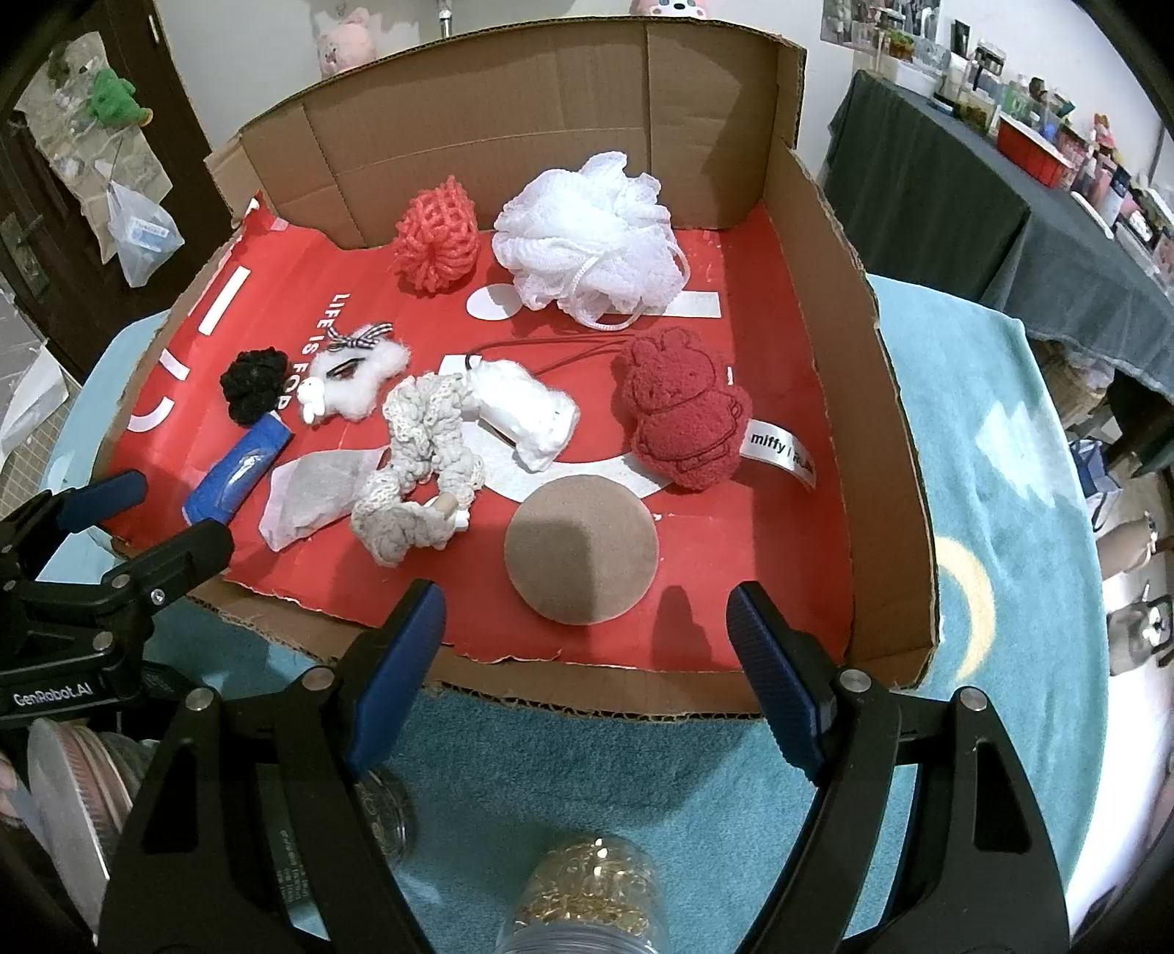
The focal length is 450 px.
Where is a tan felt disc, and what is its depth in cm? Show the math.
Position in the image: (580, 541)
Edges: (505, 550), (658, 550)
Size in pixels = 658 − 505 = 153 px
Physical size ≈ 5.4 cm
Depth = focal length × physical size / size in pixels = 450 × 5.4 / 153 = 15.9 cm
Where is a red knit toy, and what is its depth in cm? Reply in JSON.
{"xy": [434, 249], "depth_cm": 21.0}
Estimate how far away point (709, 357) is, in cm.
16.2
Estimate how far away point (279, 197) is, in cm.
23.6
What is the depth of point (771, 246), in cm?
20.8
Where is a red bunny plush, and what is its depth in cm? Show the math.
Position in the image: (690, 419)
Edges: (636, 418), (748, 396)
Size in pixels = √((748 − 636)² + (418 − 396)²) = 114 px
Physical size ≈ 4.2 cm
Depth = focal length × physical size / size in pixels = 450 × 4.2 / 114 = 16.6 cm
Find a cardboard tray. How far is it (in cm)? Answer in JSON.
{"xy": [698, 104], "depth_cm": 17.8}
